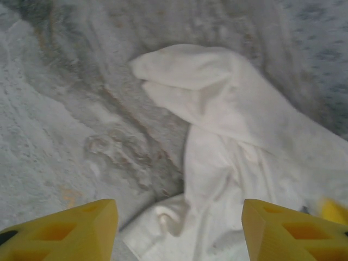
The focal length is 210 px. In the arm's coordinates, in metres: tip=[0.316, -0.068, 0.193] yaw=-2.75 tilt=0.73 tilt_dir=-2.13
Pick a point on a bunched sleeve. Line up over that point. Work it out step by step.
Bunched sleeve: pixel (185, 70)
Going straight down, the gripper lands at: (86, 155)
Error right in the picture ≈ 0.120 m
Error up in the picture ≈ 0.104 m
Picture right, in the arm's axes = (cos(yaw), sin(yaw)) = (cos(-2.75), sin(-2.75)) = (-0.924, -0.382)
Picture up, in the arm's axes = (-sin(yaw), cos(yaw)) = (0.382, -0.924)
Move = error right × picture right + error up × picture up = 0.120 × (-0.924, -0.382) + 0.104 × (0.382, -0.924) = (-0.071, -0.142) m
Target = tip + move = (0.316, -0.068) + (-0.071, -0.142) = (0.245, -0.210) m
Distance to move = √((-0.071)² + (-0.142)²) = 0.159 m
Lined up before moving (within 0.02 m)? 0.159 ≥ 0.02, so no
